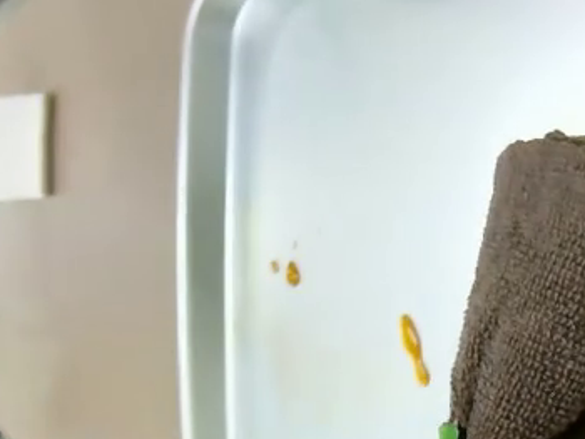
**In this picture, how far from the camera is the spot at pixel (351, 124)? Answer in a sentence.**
The distance from the camera to the spot at pixel (351, 124) is 11.8 in.

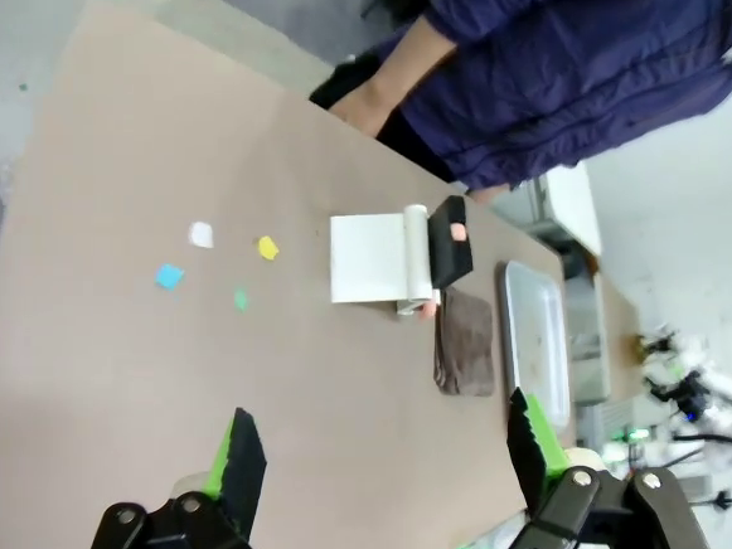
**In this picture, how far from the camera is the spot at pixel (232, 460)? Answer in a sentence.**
The distance from the camera to the spot at pixel (232, 460) is 4.3 in.

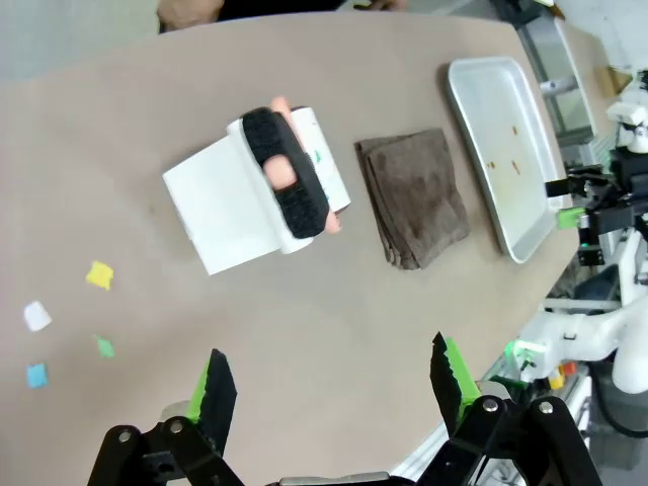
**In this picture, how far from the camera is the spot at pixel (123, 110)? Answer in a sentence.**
The distance from the camera to the spot at pixel (123, 110) is 10.9 in.

